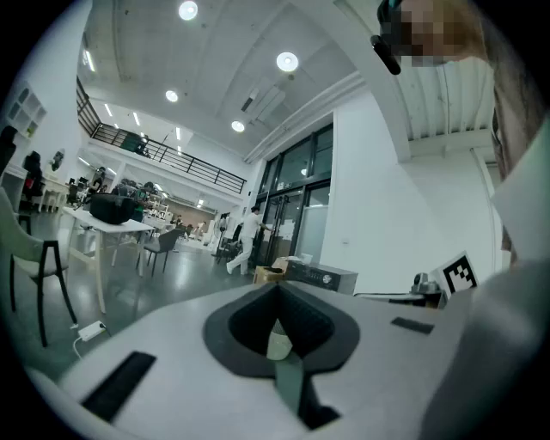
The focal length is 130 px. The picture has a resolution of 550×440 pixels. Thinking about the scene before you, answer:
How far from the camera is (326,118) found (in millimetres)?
2936

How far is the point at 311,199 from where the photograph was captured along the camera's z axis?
303.7 centimetres

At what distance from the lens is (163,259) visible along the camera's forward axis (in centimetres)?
219.3

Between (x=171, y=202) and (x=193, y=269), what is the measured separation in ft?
12.511

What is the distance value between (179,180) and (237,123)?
10.180 ft

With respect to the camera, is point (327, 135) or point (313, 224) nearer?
point (313, 224)

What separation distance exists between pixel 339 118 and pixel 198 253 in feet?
18.505

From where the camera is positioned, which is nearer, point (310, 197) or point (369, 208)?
point (369, 208)

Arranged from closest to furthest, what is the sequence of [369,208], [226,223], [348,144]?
[369,208], [348,144], [226,223]

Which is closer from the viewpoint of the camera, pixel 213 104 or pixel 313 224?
pixel 313 224

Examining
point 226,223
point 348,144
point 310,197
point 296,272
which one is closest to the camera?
point 296,272

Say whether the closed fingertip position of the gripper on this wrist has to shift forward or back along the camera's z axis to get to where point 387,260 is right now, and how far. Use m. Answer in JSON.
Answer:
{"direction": "forward", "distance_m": 1.092}

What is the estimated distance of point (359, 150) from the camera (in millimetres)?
1850

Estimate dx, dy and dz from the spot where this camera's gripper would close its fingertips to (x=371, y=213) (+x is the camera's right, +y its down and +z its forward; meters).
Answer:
(1.301, -0.126, 1.405)

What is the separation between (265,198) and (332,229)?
10.055 ft

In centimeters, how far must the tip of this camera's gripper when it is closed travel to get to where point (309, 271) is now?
108.3

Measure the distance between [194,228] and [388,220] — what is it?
6.138m

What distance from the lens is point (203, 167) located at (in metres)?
4.816

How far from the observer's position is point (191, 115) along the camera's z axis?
3.712 m

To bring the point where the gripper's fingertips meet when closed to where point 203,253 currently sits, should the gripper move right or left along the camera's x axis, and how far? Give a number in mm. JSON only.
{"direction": "left", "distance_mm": 2437}

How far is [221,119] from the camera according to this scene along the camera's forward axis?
4013 millimetres

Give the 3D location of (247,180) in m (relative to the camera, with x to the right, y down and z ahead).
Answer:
(-1.284, -1.821, 5.982)

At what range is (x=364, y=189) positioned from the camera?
1.665 m

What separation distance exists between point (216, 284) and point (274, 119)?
5155mm

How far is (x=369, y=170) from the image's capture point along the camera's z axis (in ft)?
5.446

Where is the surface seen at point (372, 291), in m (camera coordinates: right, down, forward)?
(1.167, 0.873, 1.211)

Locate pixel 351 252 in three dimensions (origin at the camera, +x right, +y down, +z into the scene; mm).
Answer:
(1048, 459, 1605)
